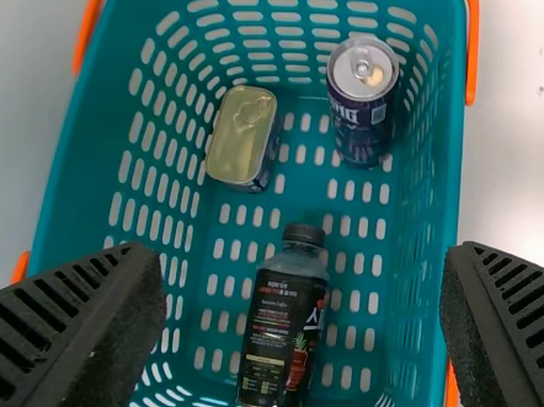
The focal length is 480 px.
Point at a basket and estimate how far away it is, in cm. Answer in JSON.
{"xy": [202, 19], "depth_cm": 42.3}
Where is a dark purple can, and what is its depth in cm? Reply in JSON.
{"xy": [363, 68], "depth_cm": 36.7}
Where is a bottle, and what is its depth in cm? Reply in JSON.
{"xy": [289, 299], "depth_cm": 41.0}
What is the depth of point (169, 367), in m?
0.45
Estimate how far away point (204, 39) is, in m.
0.44
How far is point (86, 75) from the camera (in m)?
0.33
